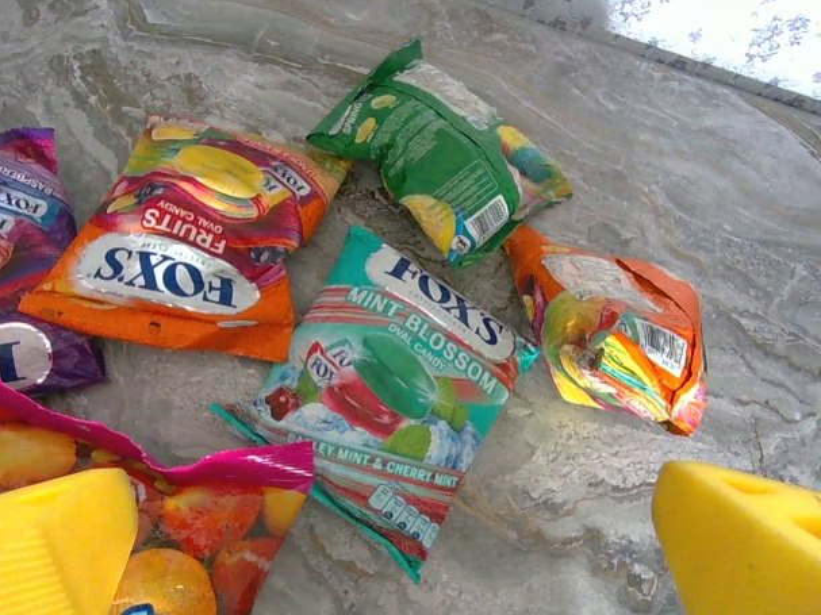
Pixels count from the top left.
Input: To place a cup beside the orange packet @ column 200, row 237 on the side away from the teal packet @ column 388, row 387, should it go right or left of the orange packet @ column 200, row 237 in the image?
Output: Left
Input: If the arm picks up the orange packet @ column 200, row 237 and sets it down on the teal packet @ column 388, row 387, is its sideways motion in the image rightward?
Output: Yes
